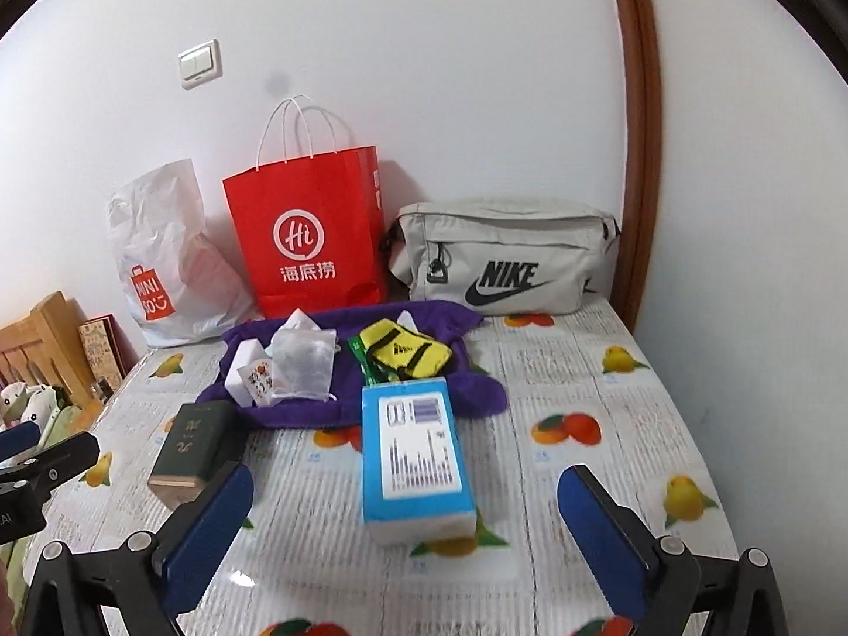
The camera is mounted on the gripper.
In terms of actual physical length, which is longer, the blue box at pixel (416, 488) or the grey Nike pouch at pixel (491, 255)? grey Nike pouch
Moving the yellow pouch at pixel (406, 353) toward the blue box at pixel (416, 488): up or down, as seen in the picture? down
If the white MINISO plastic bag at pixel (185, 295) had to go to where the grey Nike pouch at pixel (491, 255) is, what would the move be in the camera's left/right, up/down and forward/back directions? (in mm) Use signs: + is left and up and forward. [-489, +50, +9]
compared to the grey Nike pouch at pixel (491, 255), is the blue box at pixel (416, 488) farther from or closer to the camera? closer
